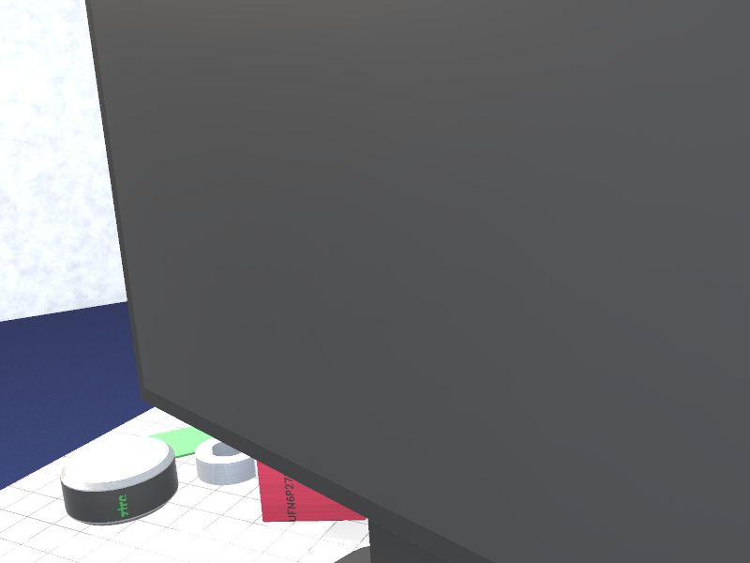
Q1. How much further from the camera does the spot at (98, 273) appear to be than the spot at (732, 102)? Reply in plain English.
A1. About 3692mm further away.

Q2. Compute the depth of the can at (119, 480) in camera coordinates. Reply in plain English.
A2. About 544mm.

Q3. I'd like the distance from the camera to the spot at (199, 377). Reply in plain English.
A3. It's 451mm away.

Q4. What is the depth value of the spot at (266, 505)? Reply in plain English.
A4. 538mm from the camera.

